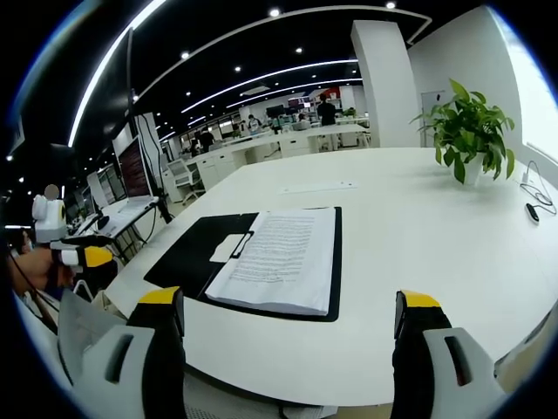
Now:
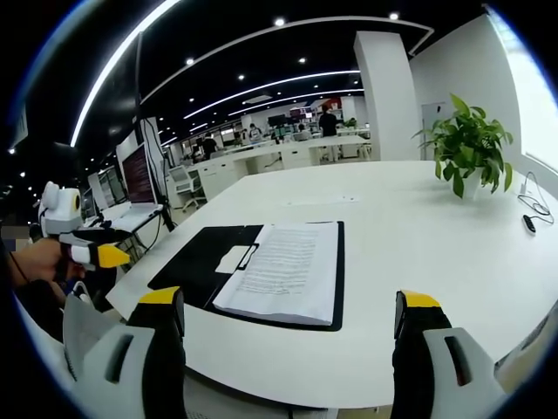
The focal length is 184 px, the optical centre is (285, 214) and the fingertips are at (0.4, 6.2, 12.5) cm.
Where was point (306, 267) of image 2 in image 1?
[301, 253]
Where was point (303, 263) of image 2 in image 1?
[299, 249]
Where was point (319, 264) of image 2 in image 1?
[315, 251]
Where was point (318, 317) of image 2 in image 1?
[313, 307]
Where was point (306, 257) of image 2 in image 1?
[301, 244]
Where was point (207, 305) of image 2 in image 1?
[200, 296]
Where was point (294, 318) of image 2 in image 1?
[288, 307]
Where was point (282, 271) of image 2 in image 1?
[277, 259]
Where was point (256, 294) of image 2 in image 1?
[249, 283]
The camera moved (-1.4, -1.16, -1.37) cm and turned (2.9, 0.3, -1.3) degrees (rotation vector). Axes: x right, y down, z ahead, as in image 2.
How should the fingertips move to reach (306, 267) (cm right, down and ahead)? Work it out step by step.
Same point in image 1: (301, 253)
Lens distortion: small
Corrected for the turn = (301, 253) rotated by (-2.9, -0.3, 1.3) degrees = (299, 263)
Parallax in x = 299 - 306 = -7 px, too small to triangulate
Depth ≈ 34.9 cm
Right of the camera ≈ 4.0 cm
Down from the camera ≈ 10.4 cm
Offset = (right, down, depth) - fingertips = (4.0, 10.4, 34.9) - (0.4, 6.2, 12.5) = (3.6, 4.2, 22.4) cm
Would the fingertips close on that exact spot? no
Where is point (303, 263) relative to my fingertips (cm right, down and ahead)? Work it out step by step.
Same point in image 1: (299, 249)
Lens distortion: small
Corrected for the turn = (299, 249) rotated by (-2.9, -0.3, 1.3) degrees = (297, 259)
Parallax in x = 297 - 303 = -6 px, too small to triangulate
Depth ≈ 36.3 cm
Right of the camera ≈ 3.6 cm
Down from the camera ≈ 9.9 cm
Offset = (right, down, depth) - fingertips = (3.6, 9.9, 36.3) - (0.4, 6.2, 12.5) = (3.2, 3.7, 23.8) cm
Would the fingertips close on that exact spot? no
